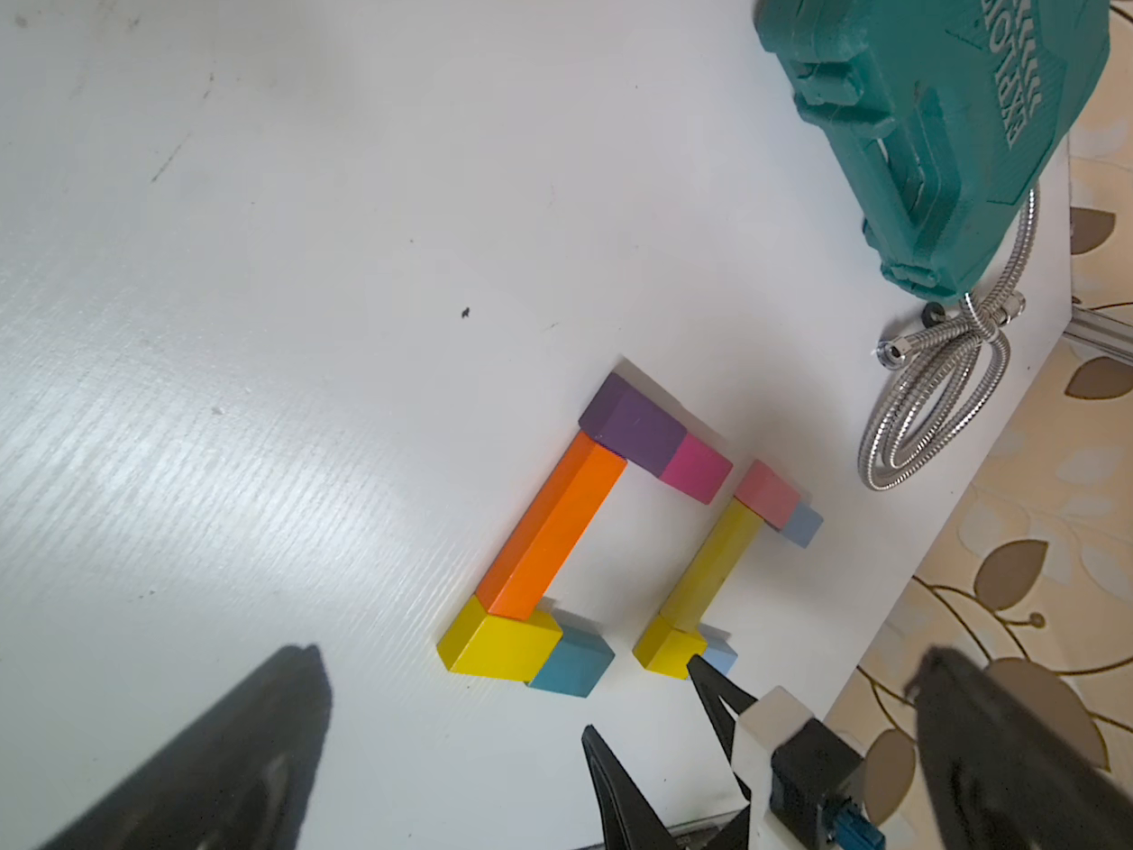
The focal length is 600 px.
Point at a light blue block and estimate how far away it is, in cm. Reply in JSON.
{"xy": [583, 656], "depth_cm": 33.8}
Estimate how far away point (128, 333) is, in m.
0.17
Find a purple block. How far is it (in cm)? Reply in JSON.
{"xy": [625, 419], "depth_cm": 28.7}
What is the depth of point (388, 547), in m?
0.25
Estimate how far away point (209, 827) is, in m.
0.07
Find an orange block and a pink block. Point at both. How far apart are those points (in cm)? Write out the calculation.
Orange block: at (589, 468), depth ≈ 28.5 cm
Pink block: at (698, 468), depth ≈ 34.0 cm
Difference in the image plane ≈ 5.9 cm
Depth difference = 34.0 − 28.5 = 5.5 cm
Distance = √(difference in the image plane² + depth difference²) = √(5.9² + 5.5²) = 8.1 cm
